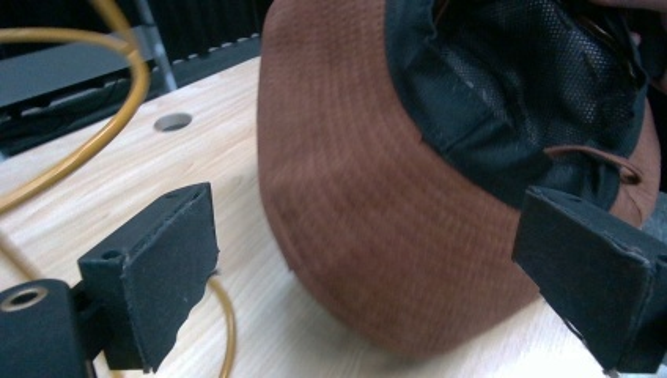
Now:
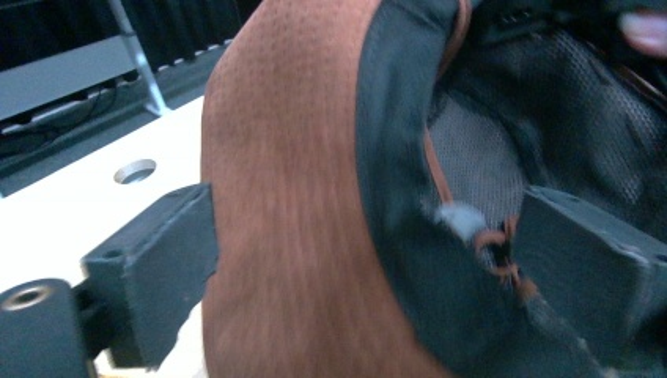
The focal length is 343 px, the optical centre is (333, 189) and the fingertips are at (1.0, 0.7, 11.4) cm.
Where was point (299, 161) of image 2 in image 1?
[341, 51]
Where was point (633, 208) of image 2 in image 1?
[590, 126]
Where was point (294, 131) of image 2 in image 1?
[339, 31]
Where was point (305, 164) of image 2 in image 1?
[346, 52]
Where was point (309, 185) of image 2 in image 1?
[347, 66]
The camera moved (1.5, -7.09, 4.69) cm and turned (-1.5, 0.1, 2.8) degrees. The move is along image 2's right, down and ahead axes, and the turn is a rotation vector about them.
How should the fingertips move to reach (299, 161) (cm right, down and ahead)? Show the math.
In image 1: (341, 51)
Lens distortion: small
Corrected for the turn = (341, 51) rotated by (1.5, -0.1, -2.8) degrees = (333, 40)
Shift in y = 40 − 161 = -121 px
Pixels from centre = 40 − 189 = -149 px
Depth = (focal length × move down − pixels from centre × move ahead) ÷ shift = (343 × (-7.09) − (-149) × 4.69) ÷ (-121) = (-2431.87 − (-698.81)) ÷ (-121) = -1733.06 ÷ (-121) = 14.3 cm
Right of the camera = (x − centre x) × depth ÷ focal length = (299 − 333) × 14.3 ÷ 343 = -1.4 cm
Down from the camera = (y − centre y) × depth ÷ focal length = (161 − 189) × 14.3 ÷ 343 = -1.2 cm
From the fingertips = (right, down, depth) − fingertips = (-1.4, -1.2, 14.3) − (1.0, 0.7, 11.4) = (-2.4, -1.9, 2.9) cm
Would the fingertips close on that exact spot? no
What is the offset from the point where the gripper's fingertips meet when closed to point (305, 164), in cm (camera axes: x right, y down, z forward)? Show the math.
In image 1: (346, 52)
Lens distortion: small
Corrected for the turn = (346, 52) rotated by (1.5, -0.1, -2.8) degrees = (339, 41)
Shift in y = 41 − 164 = -123 px
Pixels from centre = 41 − 189 = -148 px
Depth = (focal length × move down − pixels from centre × move ahead) ÷ shift = (343 × (-7.09) − (-148) × 4.69) ÷ (-123) = (-2431.87 − (-694.12)) ÷ (-123) = -1737.75 ÷ (-123) = 14.1 cm
Right of the camera = (x − centre x) × depth ÷ focal length = (305 − 333) × 14.1 ÷ 343 = -1.2 cm
Down from the camera = (y − centre y) × depth ÷ focal length = (164 − 189) × 14.1 ÷ 343 = -1.0 cm
From the fingertips = (right, down, depth) − fingertips = (-1.2, -1.0, 14.1) − (1.0, 0.7, 11.4) = (-2.2, -1.7, 2.7) cm
Would the fingertips close on that exact spot? no
